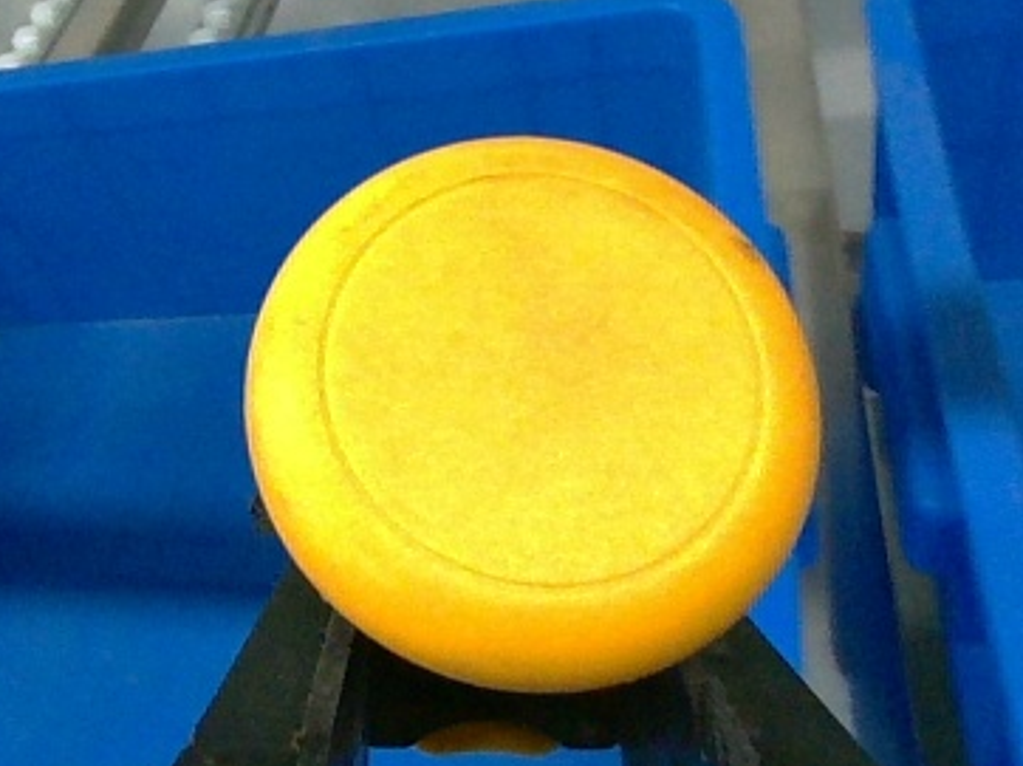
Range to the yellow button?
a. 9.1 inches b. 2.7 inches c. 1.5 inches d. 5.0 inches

b. 2.7 inches

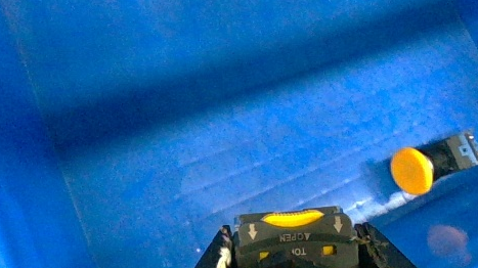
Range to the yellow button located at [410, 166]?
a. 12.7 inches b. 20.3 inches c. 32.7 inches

a. 12.7 inches

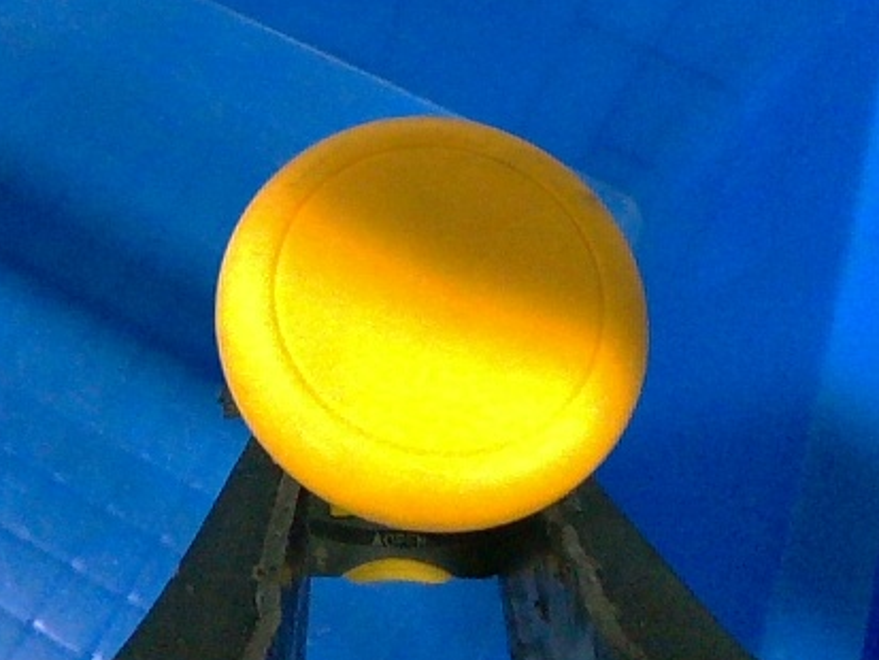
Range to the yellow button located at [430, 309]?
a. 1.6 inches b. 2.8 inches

b. 2.8 inches

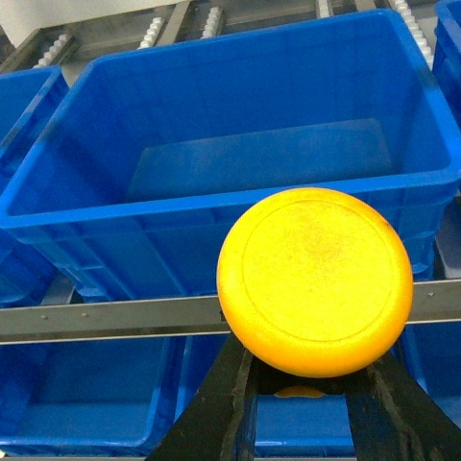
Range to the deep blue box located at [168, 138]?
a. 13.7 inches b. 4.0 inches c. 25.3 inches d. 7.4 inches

c. 25.3 inches

